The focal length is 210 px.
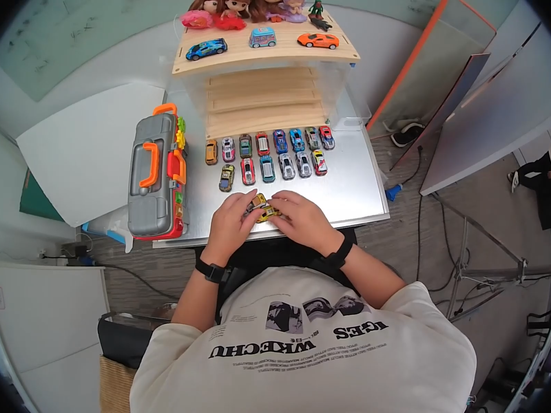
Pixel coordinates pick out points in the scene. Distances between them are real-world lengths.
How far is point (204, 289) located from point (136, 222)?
185 mm

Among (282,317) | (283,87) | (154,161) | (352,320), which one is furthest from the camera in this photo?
(283,87)

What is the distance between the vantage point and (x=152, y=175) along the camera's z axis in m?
0.34

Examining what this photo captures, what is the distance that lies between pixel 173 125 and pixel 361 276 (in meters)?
0.49

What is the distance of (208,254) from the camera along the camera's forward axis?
0.41 meters

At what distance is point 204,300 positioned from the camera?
375 millimetres

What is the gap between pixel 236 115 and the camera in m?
0.52

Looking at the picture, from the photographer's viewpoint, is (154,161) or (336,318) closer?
(336,318)

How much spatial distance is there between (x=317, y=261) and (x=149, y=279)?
116.2 centimetres

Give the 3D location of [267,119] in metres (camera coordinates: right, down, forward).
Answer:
(-0.022, -0.229, 0.523)

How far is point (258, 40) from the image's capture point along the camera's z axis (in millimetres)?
265

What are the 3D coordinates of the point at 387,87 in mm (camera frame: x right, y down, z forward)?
(602, -643, 889)

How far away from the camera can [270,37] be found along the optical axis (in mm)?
265

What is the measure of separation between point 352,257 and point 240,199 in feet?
0.82

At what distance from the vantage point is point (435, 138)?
1380 millimetres

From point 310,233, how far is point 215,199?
0.23 meters

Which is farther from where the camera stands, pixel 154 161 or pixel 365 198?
pixel 365 198

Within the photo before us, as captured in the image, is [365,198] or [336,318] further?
[365,198]

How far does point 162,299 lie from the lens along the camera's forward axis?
41.18 inches

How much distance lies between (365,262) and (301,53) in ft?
1.31

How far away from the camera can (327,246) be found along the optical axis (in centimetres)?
39.3

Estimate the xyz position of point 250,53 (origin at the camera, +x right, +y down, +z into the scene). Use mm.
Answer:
(-42, -256, 283)

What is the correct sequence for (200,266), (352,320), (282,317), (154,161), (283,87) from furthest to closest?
1. (283,87)
2. (200,266)
3. (154,161)
4. (282,317)
5. (352,320)
